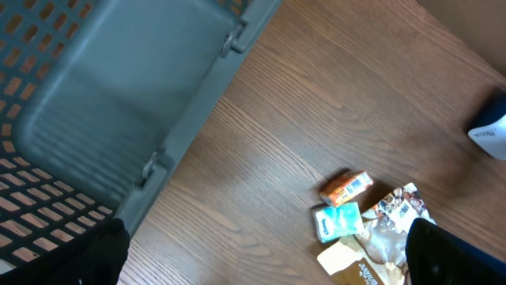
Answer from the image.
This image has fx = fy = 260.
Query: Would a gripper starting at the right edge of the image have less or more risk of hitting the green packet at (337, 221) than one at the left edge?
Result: more
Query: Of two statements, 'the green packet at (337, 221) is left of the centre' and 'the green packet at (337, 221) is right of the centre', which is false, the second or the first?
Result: the first
